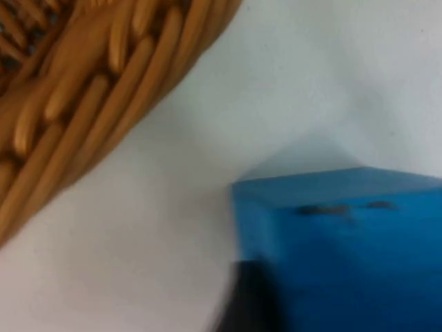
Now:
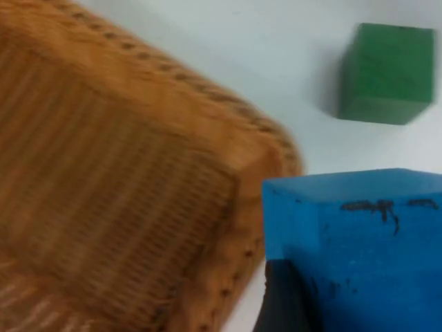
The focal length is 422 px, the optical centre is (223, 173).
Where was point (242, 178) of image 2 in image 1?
out of view
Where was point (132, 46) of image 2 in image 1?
out of view
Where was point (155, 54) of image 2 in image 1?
out of view
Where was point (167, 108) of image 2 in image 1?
out of view
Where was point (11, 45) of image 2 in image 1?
out of view
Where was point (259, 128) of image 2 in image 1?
out of view
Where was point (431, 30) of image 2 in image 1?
out of view
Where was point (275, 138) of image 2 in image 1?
out of view
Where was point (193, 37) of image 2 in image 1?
out of view
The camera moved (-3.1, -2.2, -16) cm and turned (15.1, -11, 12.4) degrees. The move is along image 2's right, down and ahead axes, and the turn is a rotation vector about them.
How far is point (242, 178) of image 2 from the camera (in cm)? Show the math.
In image 1: out of view, so can't triangulate
Depth by eye ≈ 28.4 cm
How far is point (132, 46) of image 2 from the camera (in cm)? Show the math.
In image 1: out of view, so can't triangulate
Depth by eye ≈ 25.9 cm
